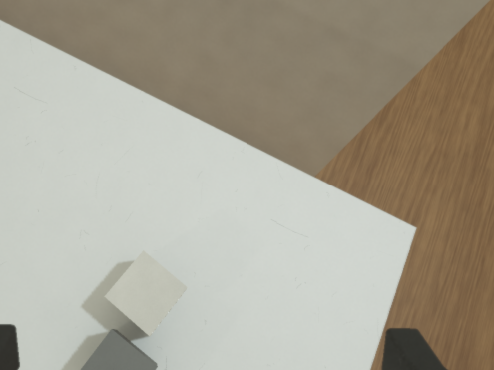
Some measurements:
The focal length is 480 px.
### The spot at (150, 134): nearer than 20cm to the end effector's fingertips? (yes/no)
no

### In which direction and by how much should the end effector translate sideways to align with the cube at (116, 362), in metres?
left 0.062m

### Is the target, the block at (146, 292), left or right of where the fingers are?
left

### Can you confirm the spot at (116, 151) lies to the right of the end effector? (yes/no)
no

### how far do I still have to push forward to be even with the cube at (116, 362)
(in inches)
8.2in

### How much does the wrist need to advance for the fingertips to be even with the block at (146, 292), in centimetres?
23.6cm

